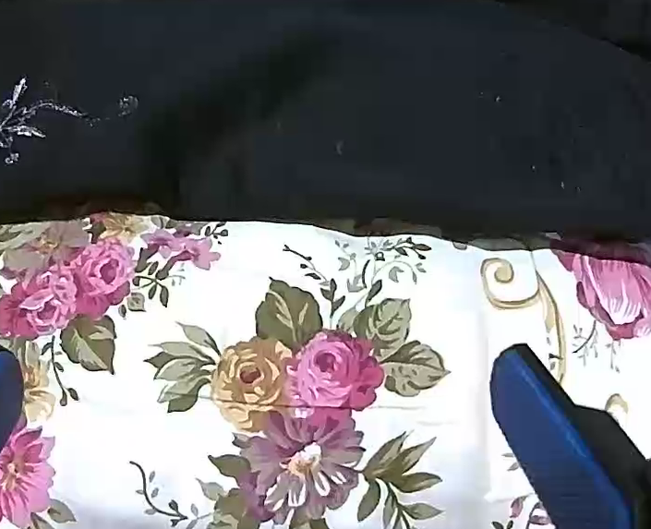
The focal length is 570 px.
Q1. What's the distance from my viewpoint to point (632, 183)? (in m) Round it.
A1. about 0.26 metres

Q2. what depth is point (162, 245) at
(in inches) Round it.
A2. about 9 inches

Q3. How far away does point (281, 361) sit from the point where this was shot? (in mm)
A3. about 204 millimetres

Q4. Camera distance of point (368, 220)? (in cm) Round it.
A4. about 24 centimetres

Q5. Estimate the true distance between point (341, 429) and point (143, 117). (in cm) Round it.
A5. about 16 centimetres

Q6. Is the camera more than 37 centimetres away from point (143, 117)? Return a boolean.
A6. false

